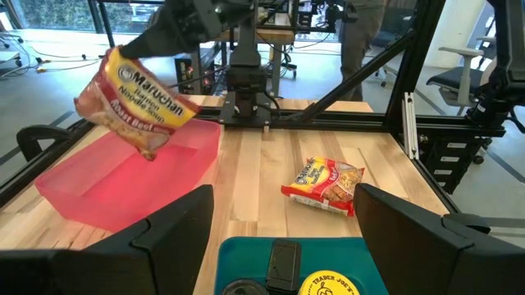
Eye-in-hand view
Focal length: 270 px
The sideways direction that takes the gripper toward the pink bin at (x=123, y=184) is left.
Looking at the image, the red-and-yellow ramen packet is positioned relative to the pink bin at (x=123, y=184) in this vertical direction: up.
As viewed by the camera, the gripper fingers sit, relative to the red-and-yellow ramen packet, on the right.
